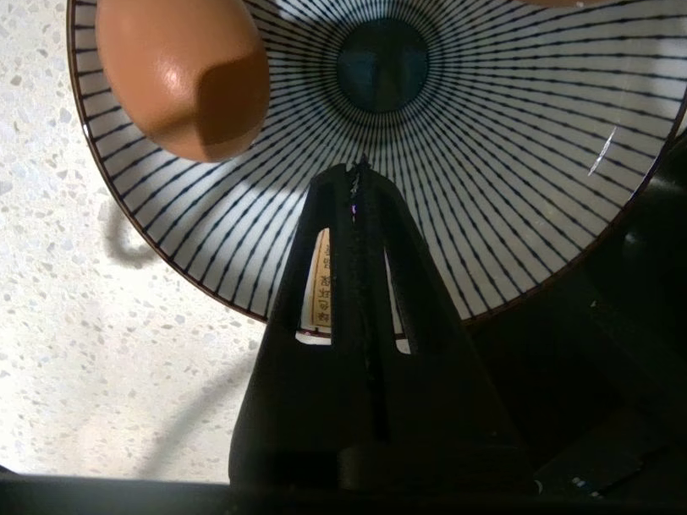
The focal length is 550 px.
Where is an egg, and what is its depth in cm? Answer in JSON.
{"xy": [181, 51], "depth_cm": 13.4}
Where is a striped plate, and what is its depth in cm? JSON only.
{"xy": [516, 148], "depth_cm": 18.1}
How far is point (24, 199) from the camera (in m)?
0.194
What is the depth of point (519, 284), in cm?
18.4
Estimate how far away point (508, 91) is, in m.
0.178
